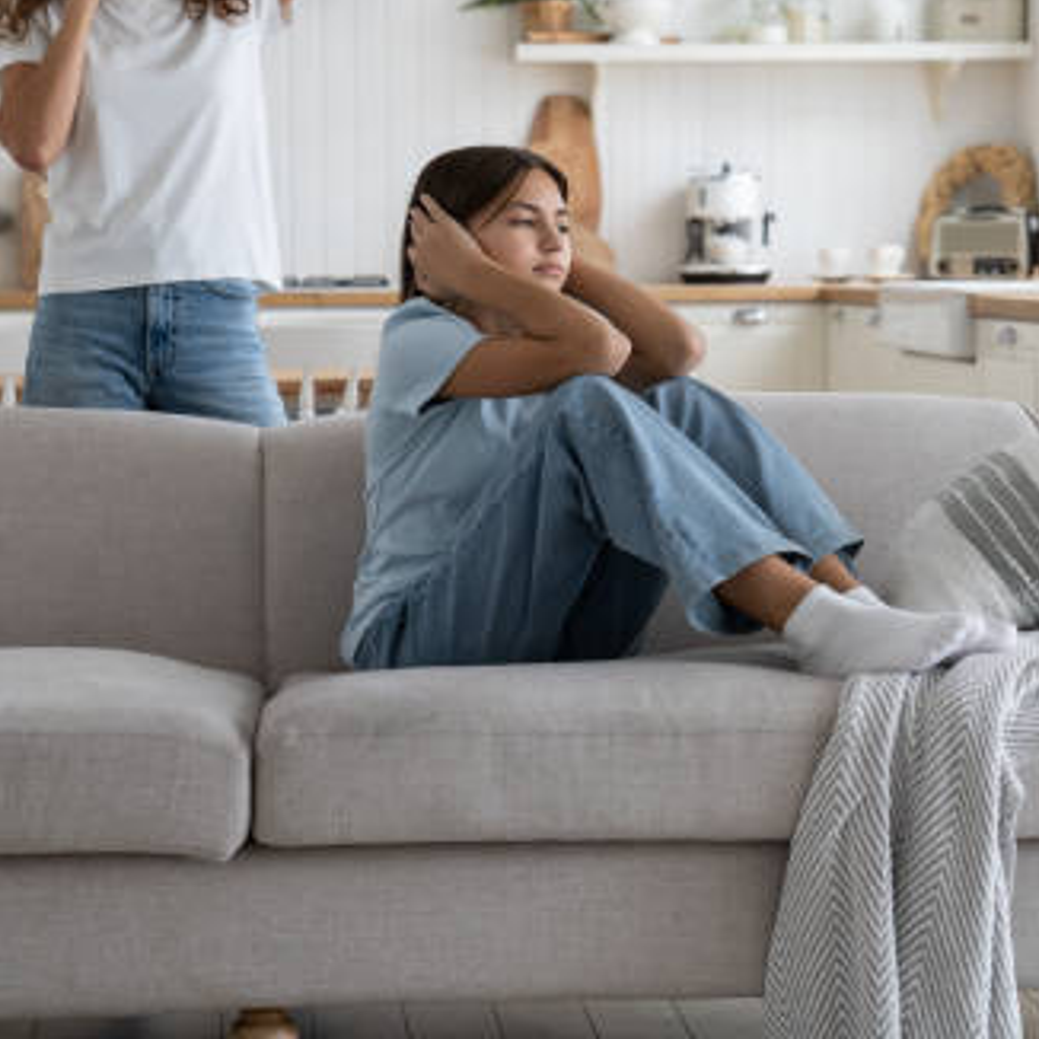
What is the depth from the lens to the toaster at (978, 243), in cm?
509.8
